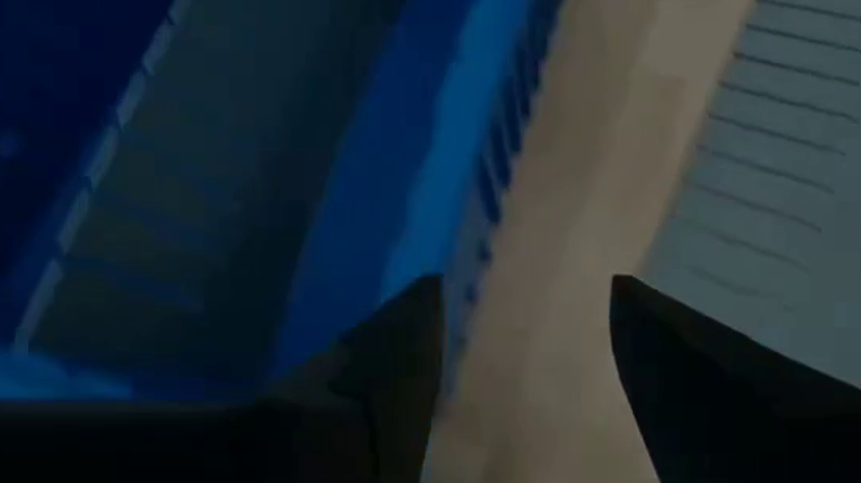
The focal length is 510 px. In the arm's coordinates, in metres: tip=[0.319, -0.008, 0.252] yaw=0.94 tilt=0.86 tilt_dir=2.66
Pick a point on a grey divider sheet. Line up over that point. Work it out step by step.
Grey divider sheet: pixel (816, 244)
Going straight down, the gripper lands at: (567, 426)
Offset right in the picture ~ 0.176 m
Offset up in the picture ~ 0.110 m
Picture right, in the arm's axes = (cos(yaw), sin(yaw)) = (cos(0.94), sin(0.94)) = (0.590, 0.808)
Picture up, in the arm's axes = (-sin(yaw), cos(yaw)) = (-0.808, 0.590)
Move = offset right * picture right + offset up * picture up = 0.176 * (0.590, 0.808) + 0.110 * (-0.808, 0.590) = (0.015, 0.207) m
Goal = tip + move = (0.319, -0.008) + (0.015, 0.207) = (0.334, 0.199) m
Distance to move = sqrt(0.015**2 + 0.207**2) = 0.208 m
Lined up before the move (within 0.02 m)? 0.208 >= 0.02, so no
